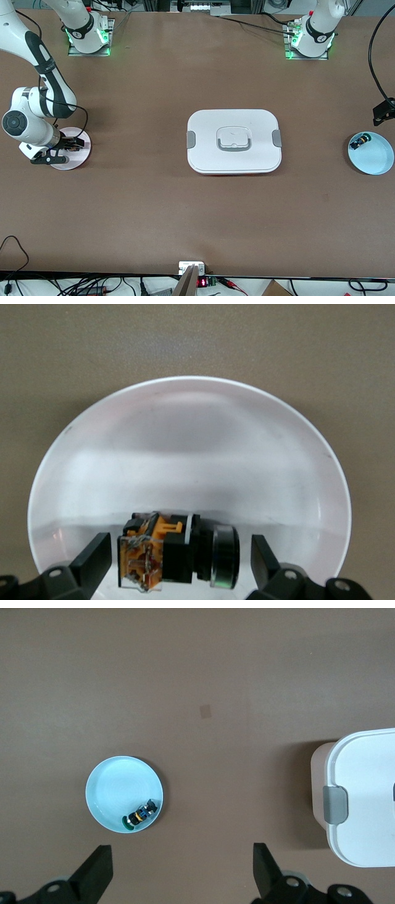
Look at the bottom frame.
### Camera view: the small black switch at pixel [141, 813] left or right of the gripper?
left

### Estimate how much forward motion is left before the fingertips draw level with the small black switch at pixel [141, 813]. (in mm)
368

